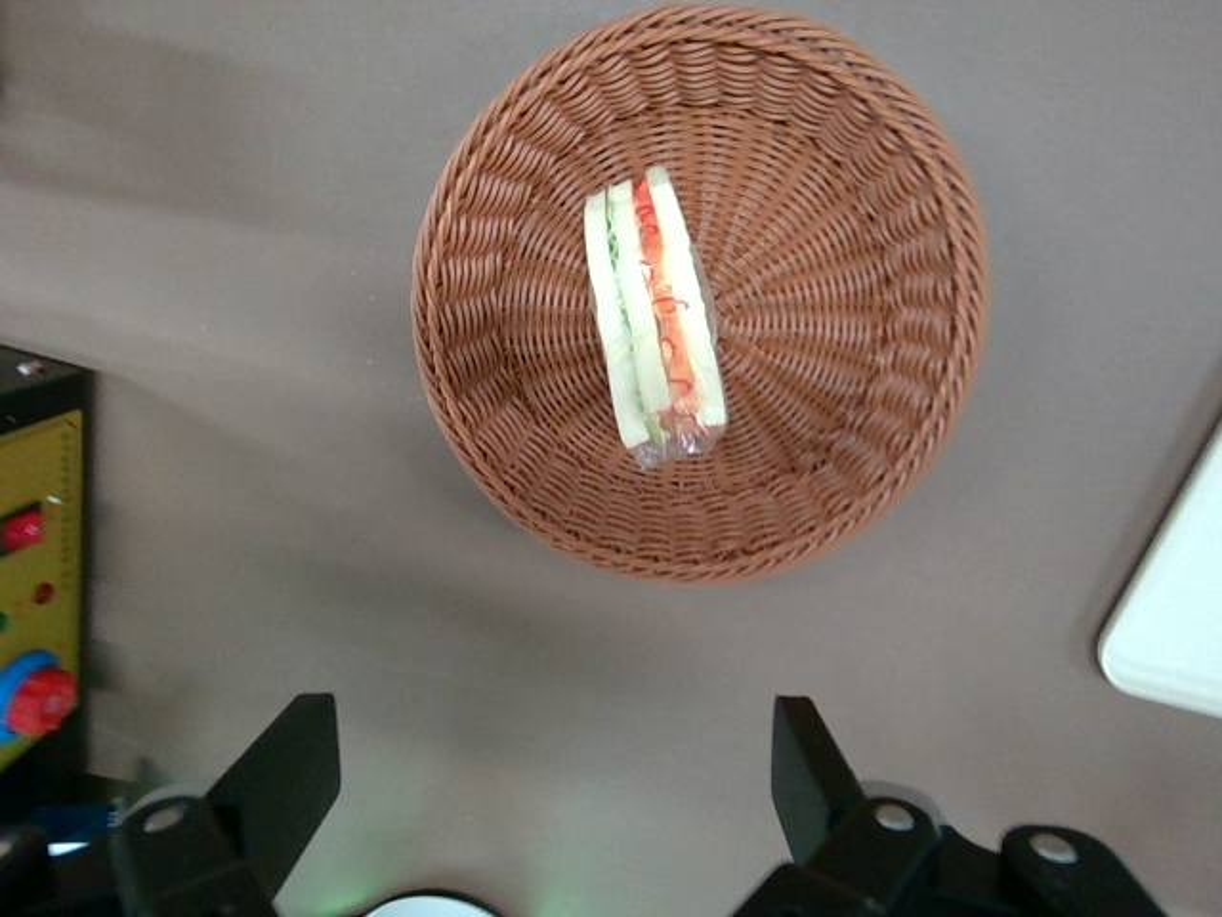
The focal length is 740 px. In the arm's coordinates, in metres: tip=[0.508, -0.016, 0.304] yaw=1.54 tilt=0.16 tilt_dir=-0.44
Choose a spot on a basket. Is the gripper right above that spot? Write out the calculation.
Basket: pixel (860, 230)
Going straight down, the gripper lands at: (624, 403)
Gap right in the picture ≈ 0.128 m
Gap up in the picture ≈ 0.100 m
Picture right, in the arm's axes = (cos(yaw), sin(yaw)) = (cos(1.54), sin(1.54)) = (0.031, 1.000)
Picture up, in the arm's axes = (-sin(yaw), cos(yaw)) = (-1.000, 0.031)
Move = gap right × picture right + gap up × picture up = 0.128 × (0.031, 1.000) + 0.100 × (-1.000, 0.031) = (-0.096, 0.131) m
Target = tip + move = (0.508, -0.016) + (-0.096, 0.131) = (0.412, 0.115) m
Distance to move = √((-0.096)² + 0.131²) = 0.162 m
Lined up (within 0.02 m)? 0.162 ≥ 0.02, so no
